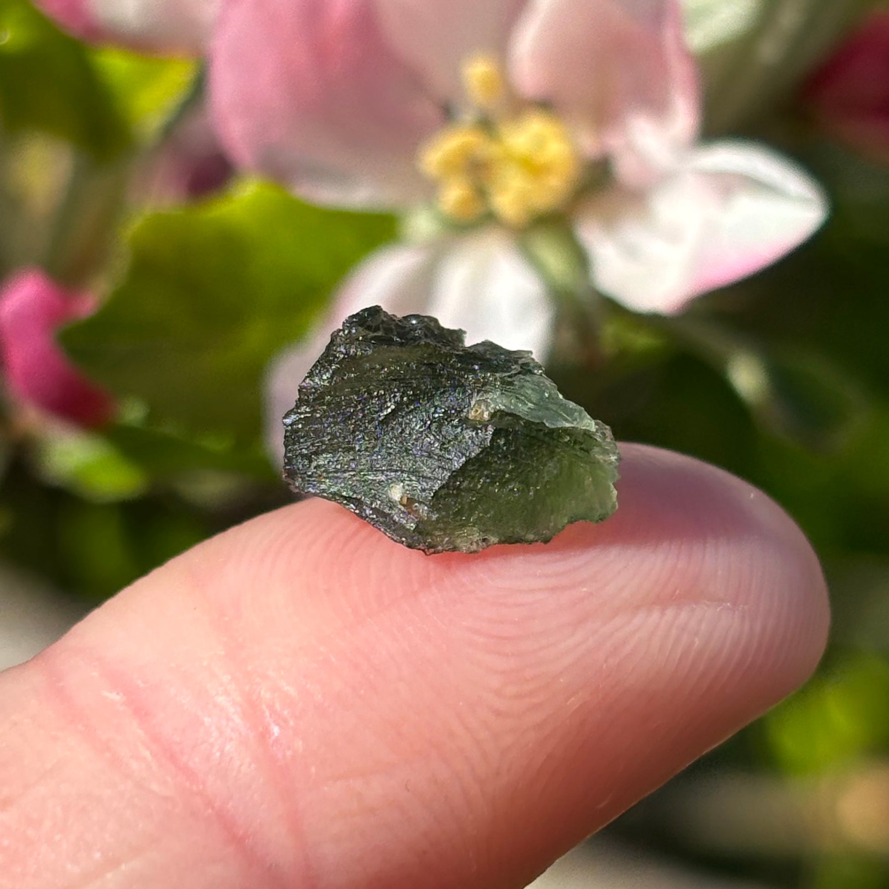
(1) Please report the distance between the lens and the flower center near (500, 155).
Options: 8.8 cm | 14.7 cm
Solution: 8.8 cm
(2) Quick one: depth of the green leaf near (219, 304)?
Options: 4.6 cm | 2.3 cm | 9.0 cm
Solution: 9.0 cm
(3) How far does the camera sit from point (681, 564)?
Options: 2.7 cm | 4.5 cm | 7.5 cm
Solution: 7.5 cm
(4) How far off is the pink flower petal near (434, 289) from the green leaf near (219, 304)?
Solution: 1.3 cm.
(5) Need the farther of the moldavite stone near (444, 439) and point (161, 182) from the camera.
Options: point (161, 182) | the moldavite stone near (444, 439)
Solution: point (161, 182)
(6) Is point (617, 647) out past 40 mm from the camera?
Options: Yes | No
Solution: Yes
